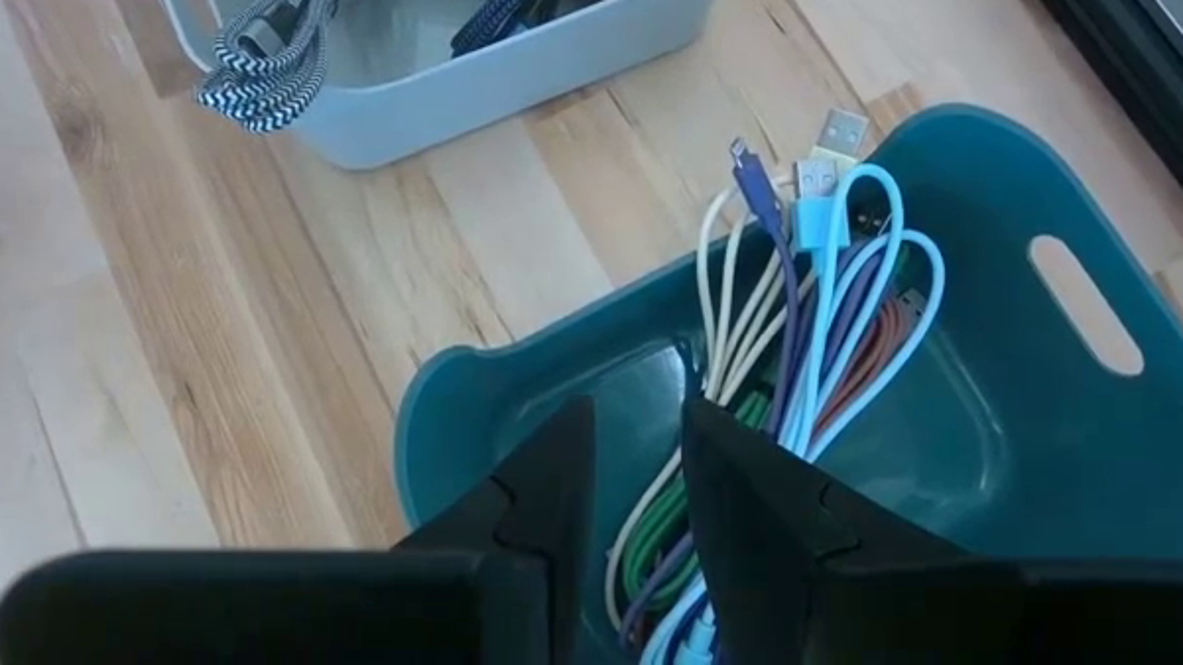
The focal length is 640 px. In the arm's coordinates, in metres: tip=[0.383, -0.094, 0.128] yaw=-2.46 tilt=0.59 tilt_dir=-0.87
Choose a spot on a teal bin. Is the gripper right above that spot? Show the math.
Teal bin: at (1052, 420)
Spot straight below the gripper: (614, 444)
Offset right in the image ≈ 0.146 m
Offset up in the image ≈ 0.008 m
Image right, in the arm's axes = (cos(yaw), sin(yaw)) = (cos(-2.46), sin(-2.46)) = (-0.777, -0.630)
Image up, in the arm's axes = (-sin(yaw), cos(yaw)) = (0.630, -0.777)
Move = offset right * image right + offset up * image up = 0.146 * (-0.777, -0.630) + 0.008 * (0.630, -0.777) = (-0.108, -0.098) m
Goal = tip + move = (0.383, -0.094) + (-0.108, -0.098) = (0.275, -0.192) m
Length of the move = sqrt((-0.108)^2 + (-0.098)^2) = 0.146 m
Lined up (within 0.02 m)? 0.146 >= 0.02, so no
